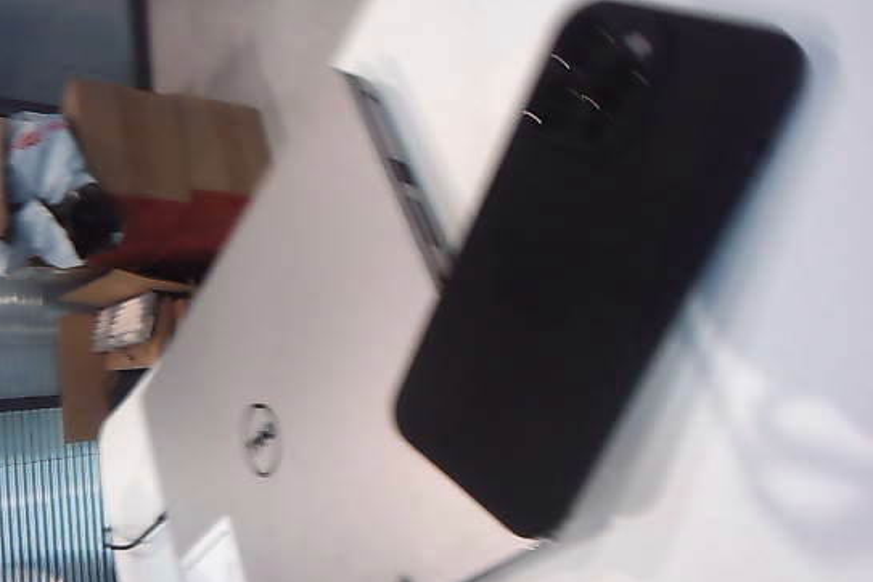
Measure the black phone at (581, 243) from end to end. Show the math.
Physical size ≈ 16.0 cm
Edges: (457, 479), (702, 16)
Size in the image = √((702 − 457)² + (479 − 16)²) = 524 px
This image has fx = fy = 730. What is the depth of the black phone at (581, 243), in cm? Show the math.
Depth = focal length × physical size ÷ size in the image = 730 × 16.0 ÷ 524 = 22.3 cm
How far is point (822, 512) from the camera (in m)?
0.19
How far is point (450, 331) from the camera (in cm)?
26.2
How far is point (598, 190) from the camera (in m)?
0.23
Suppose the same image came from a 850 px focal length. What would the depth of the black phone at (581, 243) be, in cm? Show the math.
Depth = focal length × physical size ÷ size in the image = 850 × 16.0 ÷ 524 = 26.0 cm
